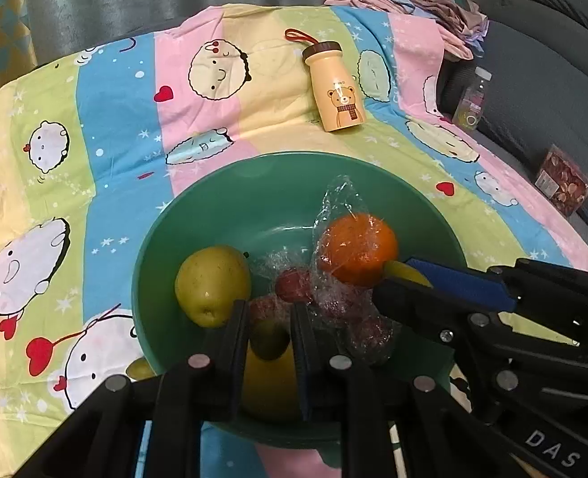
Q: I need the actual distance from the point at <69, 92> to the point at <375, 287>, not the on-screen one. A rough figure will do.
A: ~17 in
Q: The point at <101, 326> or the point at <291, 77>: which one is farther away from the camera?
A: The point at <291, 77>
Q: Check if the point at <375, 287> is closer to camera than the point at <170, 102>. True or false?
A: True
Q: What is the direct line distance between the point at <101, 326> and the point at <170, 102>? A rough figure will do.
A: ~12 in
